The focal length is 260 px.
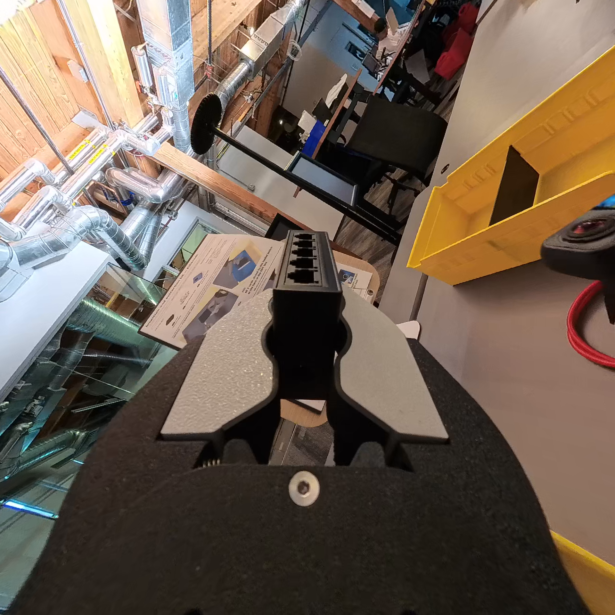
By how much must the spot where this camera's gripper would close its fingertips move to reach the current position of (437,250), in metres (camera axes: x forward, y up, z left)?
(0.375, 0.107, -0.262)

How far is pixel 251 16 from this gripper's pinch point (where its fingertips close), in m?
7.065

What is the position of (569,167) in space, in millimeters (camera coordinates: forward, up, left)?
(398, 216, -404)

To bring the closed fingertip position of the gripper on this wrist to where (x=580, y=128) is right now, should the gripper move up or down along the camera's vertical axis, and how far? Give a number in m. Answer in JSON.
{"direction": "up", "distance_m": 0.249}

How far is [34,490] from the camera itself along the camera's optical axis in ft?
13.382

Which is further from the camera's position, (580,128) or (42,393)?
(42,393)

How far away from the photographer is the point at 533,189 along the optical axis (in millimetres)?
426

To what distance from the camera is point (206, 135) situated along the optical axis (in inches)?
74.46

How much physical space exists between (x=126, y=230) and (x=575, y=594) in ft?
12.601

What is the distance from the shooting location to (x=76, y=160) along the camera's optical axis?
7.813ft

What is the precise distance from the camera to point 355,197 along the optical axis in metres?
1.090

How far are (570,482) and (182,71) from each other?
11.704 ft

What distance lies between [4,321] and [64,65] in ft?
7.414

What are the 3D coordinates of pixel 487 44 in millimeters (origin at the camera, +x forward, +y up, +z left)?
(1058, 1078, -739)

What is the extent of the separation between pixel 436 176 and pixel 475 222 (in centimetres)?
47.1

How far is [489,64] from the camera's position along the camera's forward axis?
3.098 ft

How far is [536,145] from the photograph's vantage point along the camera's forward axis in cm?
41.0

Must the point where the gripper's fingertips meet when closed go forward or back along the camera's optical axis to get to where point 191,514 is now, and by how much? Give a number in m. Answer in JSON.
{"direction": "back", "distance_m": 0.098}

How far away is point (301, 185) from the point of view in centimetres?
186.4

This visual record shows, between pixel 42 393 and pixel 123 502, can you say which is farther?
pixel 42 393

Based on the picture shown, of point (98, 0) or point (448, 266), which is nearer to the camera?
point (448, 266)

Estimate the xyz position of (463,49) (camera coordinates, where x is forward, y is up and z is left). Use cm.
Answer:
(338.7, 339.1, -204.1)

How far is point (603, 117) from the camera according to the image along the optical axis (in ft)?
1.150

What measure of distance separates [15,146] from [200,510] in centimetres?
369.4

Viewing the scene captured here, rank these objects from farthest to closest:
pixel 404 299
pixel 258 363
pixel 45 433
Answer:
pixel 45 433 → pixel 404 299 → pixel 258 363

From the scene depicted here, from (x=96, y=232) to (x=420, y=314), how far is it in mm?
3109

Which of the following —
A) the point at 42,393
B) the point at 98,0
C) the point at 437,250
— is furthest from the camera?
the point at 42,393
